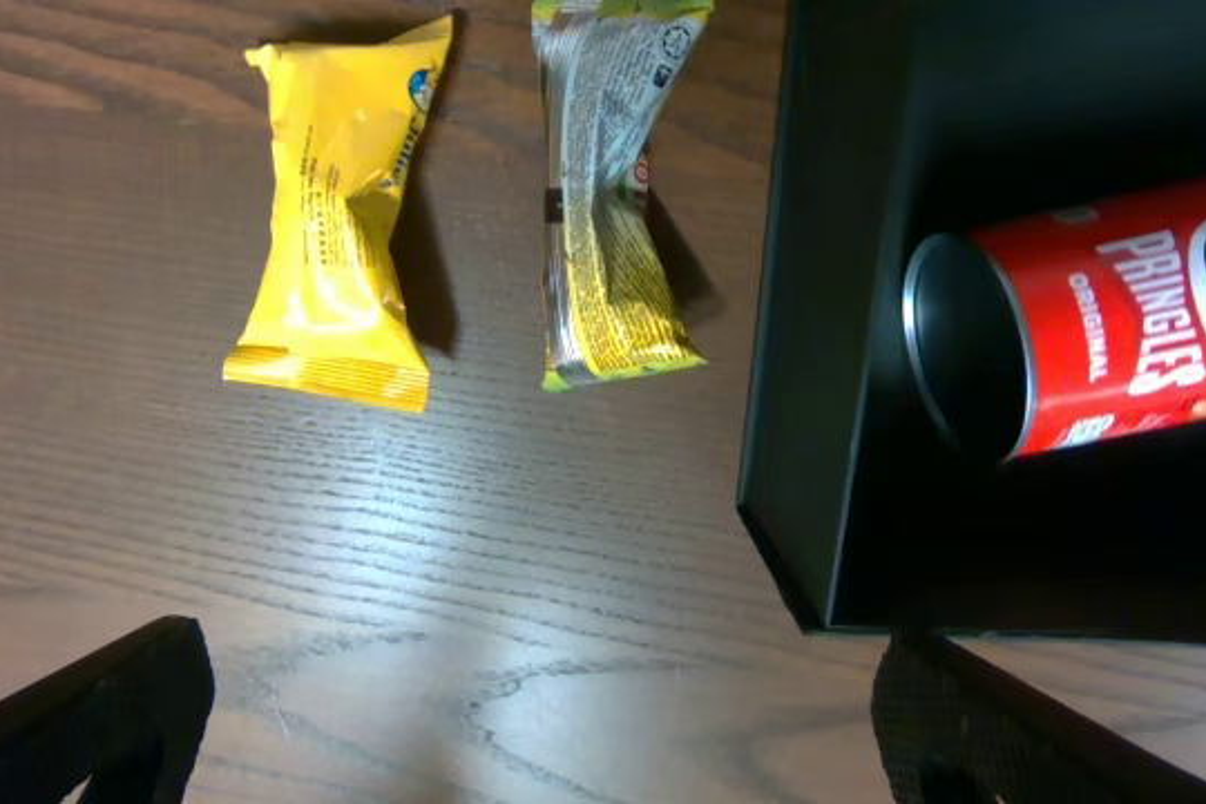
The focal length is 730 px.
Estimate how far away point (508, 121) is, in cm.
23.2
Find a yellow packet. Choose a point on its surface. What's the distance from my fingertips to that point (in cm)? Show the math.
Where the fingertips would meet: at (530, 660), depth: about 9.5 cm
Yellow packet: at (324, 345), depth: about 22.2 cm
Forward = object depth - fingertip depth = 22.2 - 9.5 = 12.7 cm
Right of the fingertips: about -6.4 cm
Down from the fingertips: about -5.2 cm
Distance = sqrt(forward^2 + right^2 + down^2) = sqrt(12.7^2 + (-6.4)^2 + (-5.2)^2) = 15.1 cm
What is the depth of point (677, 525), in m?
0.267
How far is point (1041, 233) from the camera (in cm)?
18.4
